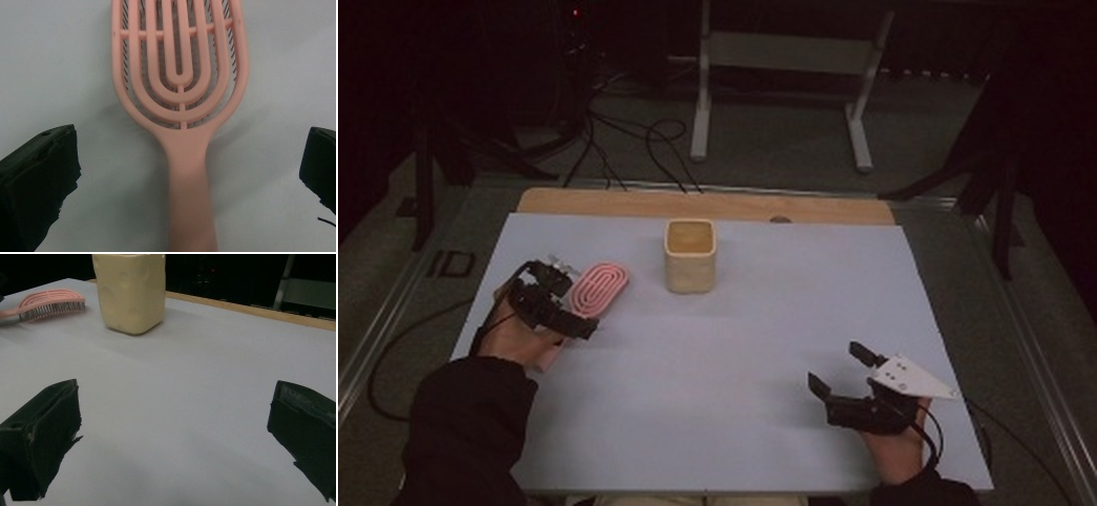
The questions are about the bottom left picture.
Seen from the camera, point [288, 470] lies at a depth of 17.3 cm.
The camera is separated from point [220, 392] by 24.3 cm.
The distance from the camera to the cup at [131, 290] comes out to 29.5 cm.
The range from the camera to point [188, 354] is 30.3 cm.
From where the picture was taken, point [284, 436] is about 8.6 cm away.
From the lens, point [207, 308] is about 43.7 cm away.
